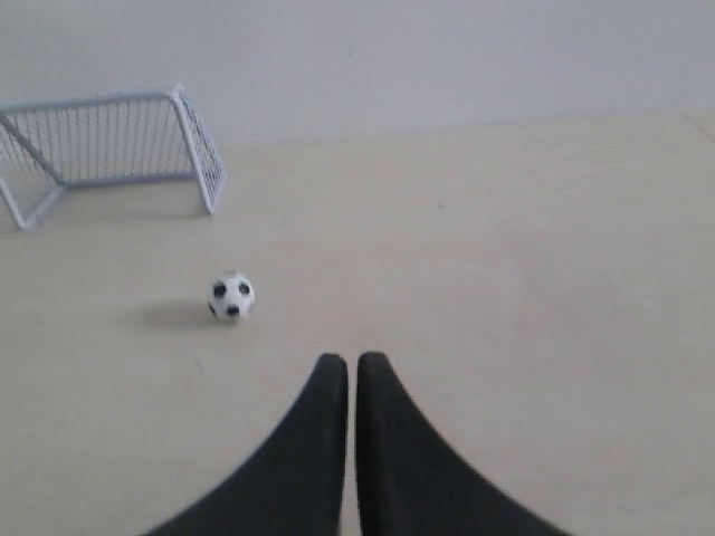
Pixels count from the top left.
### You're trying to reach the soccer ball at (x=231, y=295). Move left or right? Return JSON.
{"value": "left"}

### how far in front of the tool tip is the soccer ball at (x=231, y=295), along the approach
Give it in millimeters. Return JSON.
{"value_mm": 276}

